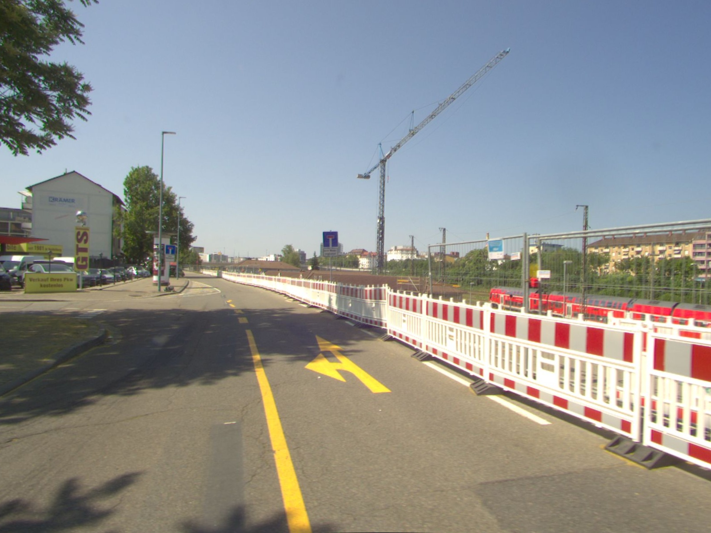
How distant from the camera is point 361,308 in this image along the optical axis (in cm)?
1196

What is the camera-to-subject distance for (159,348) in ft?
28.6

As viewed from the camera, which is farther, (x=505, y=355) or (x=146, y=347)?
(x=146, y=347)

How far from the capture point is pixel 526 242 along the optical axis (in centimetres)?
590

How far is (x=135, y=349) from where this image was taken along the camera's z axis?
28.9ft

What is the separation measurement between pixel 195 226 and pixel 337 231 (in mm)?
68242

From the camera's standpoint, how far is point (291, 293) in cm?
2424

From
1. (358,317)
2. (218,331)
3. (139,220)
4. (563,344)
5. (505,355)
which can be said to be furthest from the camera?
(139,220)

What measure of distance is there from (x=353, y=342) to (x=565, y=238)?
516 cm

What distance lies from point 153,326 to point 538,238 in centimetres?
1012

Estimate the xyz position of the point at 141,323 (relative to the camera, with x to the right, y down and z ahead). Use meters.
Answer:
(-6.00, 1.54, 12.57)

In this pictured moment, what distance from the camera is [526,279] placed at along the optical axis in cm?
585

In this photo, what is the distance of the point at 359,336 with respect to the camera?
10359 millimetres

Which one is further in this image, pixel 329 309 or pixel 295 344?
pixel 329 309

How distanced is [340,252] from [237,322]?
5.66 meters

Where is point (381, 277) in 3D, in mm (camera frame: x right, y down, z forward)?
(4684, 1894, 77084)

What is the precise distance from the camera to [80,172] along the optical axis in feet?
228

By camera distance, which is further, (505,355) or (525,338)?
(505,355)

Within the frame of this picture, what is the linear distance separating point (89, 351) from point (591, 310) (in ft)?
214

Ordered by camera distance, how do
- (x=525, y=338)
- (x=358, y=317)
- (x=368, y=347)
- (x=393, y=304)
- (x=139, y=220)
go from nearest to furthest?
(x=525, y=338) < (x=368, y=347) < (x=393, y=304) < (x=358, y=317) < (x=139, y=220)

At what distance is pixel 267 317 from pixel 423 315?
737 cm

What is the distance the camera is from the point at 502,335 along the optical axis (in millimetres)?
5261

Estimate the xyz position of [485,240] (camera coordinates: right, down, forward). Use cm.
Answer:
(207, -39, 686)
